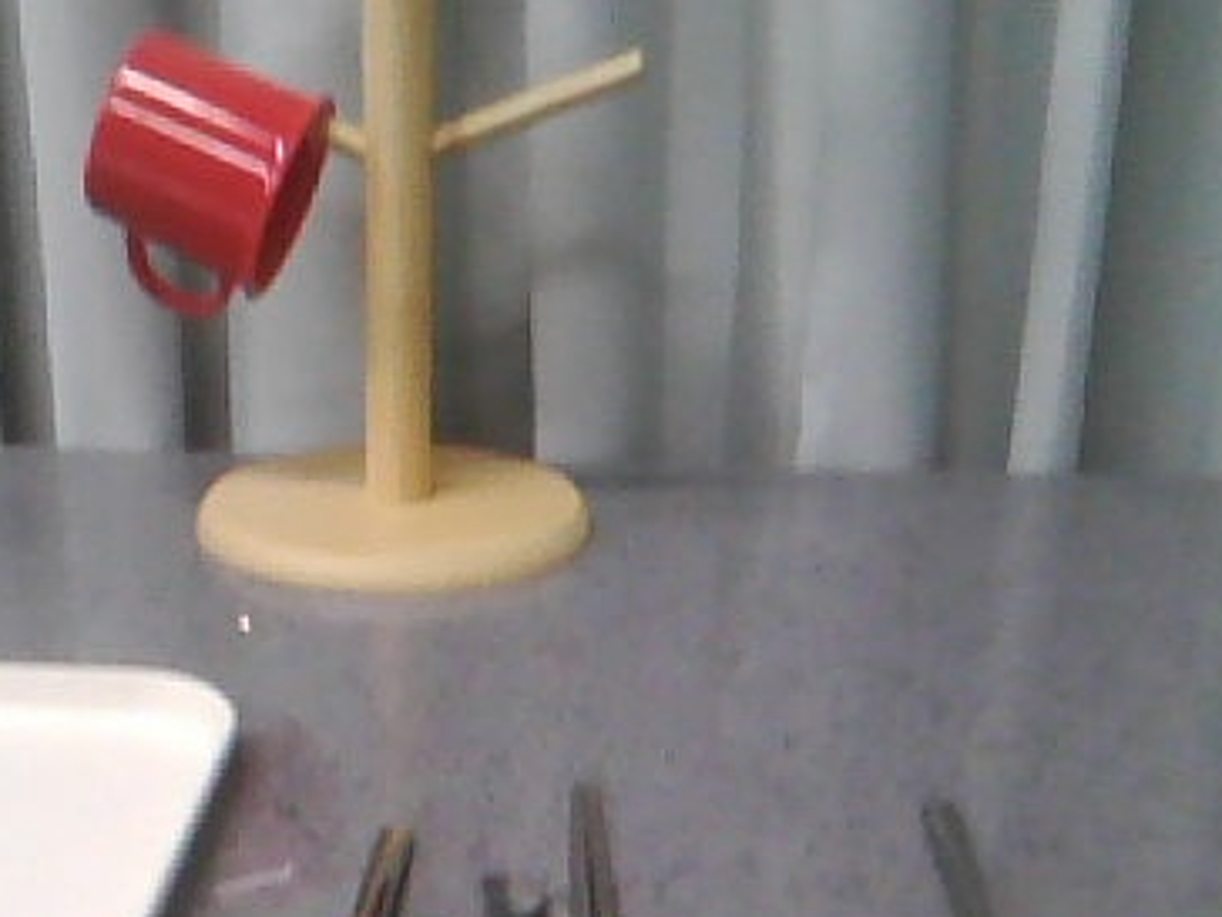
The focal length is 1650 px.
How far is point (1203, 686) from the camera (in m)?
0.50
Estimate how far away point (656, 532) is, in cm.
63.7
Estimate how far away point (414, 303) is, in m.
0.60
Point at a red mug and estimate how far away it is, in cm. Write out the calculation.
Pixel: (209, 152)
Endpoints: (94, 138), (299, 224)
Size in pixels = √((299 - 94)² + (224 - 138)²) = 222 px
True size ≈ 8.1 cm
Distance from the camera = focal length · true size / size in pixels = 1650 · 8.1 / 222 = 60.2 cm
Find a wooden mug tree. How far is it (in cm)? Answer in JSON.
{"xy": [394, 508], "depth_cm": 62.1}
